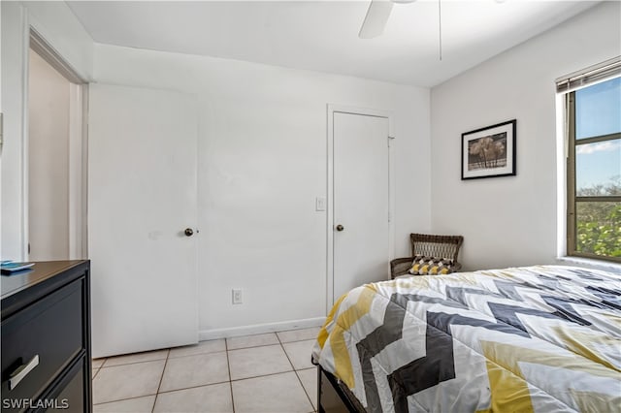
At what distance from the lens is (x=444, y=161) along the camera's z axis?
3.05 m

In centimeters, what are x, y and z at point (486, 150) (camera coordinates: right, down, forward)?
(153, -48, 259)

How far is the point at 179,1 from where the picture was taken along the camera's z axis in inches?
72.1

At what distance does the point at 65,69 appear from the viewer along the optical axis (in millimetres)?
1905

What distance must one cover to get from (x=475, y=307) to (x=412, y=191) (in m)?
2.22

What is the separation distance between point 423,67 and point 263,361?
110 inches

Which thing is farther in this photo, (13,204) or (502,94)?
(502,94)

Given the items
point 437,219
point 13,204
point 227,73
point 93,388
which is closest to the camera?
point 13,204

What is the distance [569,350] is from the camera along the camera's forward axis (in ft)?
2.40

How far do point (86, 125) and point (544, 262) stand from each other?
345cm

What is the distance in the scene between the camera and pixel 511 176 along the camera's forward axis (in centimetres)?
239

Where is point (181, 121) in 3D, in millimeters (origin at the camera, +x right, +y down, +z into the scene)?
(-990, -654, 2297)

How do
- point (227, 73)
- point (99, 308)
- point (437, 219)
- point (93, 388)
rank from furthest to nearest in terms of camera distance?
point (437, 219) → point (227, 73) → point (99, 308) → point (93, 388)

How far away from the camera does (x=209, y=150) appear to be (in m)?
2.48

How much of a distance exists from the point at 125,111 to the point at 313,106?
60.0 inches

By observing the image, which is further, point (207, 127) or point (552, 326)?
point (207, 127)

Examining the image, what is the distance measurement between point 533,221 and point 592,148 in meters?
0.59

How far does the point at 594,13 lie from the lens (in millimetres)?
1854

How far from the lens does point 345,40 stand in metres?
2.25

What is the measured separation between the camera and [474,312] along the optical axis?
0.99 m

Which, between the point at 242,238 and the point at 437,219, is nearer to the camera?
the point at 242,238

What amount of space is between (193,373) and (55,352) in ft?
4.12

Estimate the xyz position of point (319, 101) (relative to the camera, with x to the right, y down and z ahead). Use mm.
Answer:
(87, -989, 2801)
